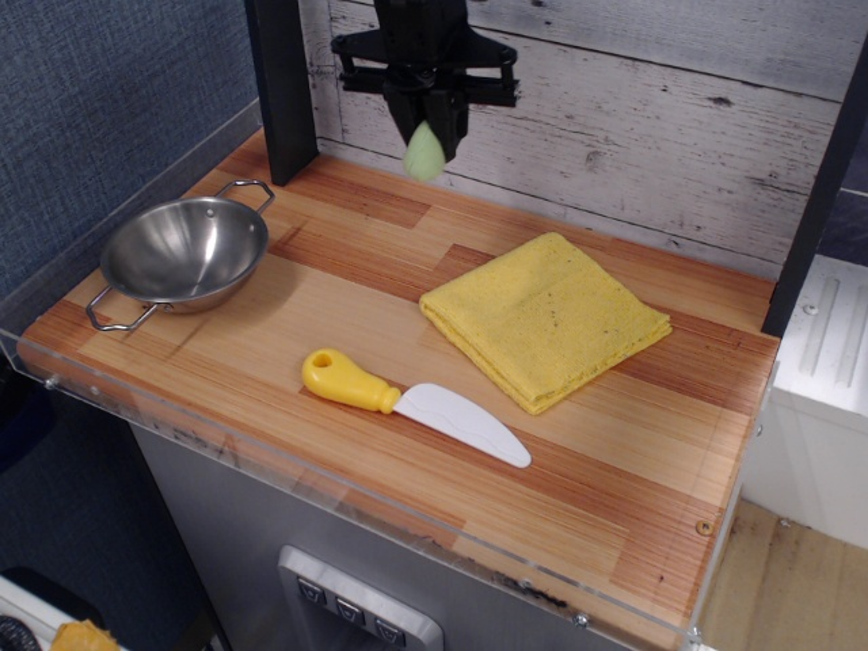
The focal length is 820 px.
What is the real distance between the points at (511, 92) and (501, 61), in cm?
1.9
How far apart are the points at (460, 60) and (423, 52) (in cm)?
1.9
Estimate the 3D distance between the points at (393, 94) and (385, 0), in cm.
6.2
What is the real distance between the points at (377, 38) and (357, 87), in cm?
3.2
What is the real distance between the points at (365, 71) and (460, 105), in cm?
5.7
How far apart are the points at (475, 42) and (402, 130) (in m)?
0.07
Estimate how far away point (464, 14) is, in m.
0.43
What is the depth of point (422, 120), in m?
0.46
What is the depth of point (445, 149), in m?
0.46
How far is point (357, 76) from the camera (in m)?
0.45
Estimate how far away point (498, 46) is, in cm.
41.4
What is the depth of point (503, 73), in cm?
41.4
